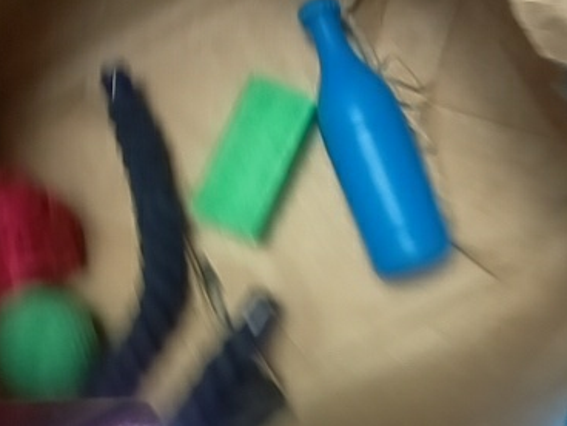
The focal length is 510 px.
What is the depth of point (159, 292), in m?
0.195
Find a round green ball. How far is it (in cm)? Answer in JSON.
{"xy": [43, 343], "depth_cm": 18.4}
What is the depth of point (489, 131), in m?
0.210
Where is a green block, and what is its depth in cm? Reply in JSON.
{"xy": [256, 155], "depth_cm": 20.1}
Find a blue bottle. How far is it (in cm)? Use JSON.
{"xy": [372, 147], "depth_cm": 19.0}
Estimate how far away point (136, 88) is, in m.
0.204
